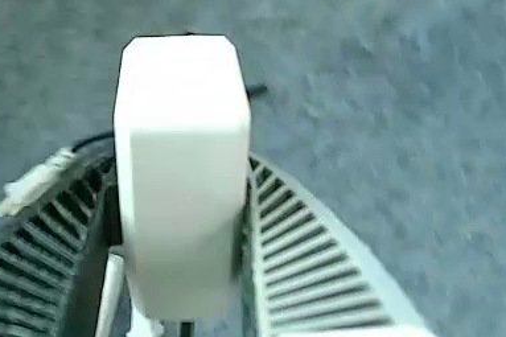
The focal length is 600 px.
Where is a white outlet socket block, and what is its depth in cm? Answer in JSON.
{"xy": [181, 164], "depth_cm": 10.8}
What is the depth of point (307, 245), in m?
0.099
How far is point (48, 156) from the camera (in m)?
0.335
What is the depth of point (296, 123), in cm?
29.9
